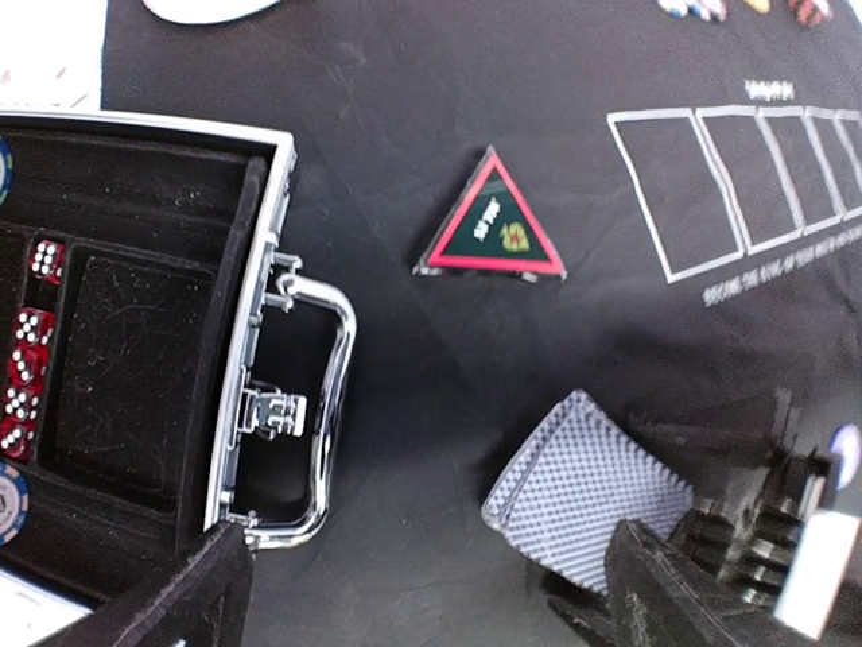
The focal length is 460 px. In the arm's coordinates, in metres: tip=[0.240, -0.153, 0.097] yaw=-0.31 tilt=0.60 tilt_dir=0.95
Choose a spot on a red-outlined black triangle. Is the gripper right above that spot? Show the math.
Red-outlined black triangle: at (435, 262)
Where the gripper would land: (385, 470)
Offset right in the picture ≈ 0.020 m
Offset up in the picture ≈ 0.085 m
Picture right, in the arm's axes = (cos(yaw), sin(yaw)) = (cos(-0.31), sin(-0.31)) = (0.952, -0.305)
Picture up, in the arm's axes = (-sin(yaw), cos(yaw)) = (0.305, 0.952)
Move = offset right × picture right + offset up × picture up = 0.020 × (0.952, -0.305) + 0.085 × (0.305, 0.952) = (0.045, 0.075) m
Goal = tip + move = (0.240, -0.153) + (0.045, 0.075) = (0.285, -0.078) m
Distance to move = √(0.045² + 0.075²) = 0.087 m
Lined up (within 0.02 m)? 0.087 ≥ 0.02, so no
